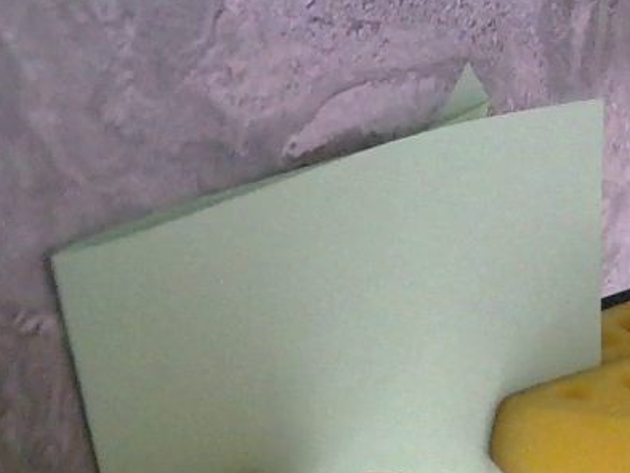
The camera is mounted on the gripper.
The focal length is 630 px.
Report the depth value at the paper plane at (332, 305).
91 millimetres
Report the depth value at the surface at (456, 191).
101 millimetres
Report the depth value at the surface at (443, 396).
112 millimetres
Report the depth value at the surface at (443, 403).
112 millimetres
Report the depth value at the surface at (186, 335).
75 millimetres
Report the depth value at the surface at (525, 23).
127 millimetres
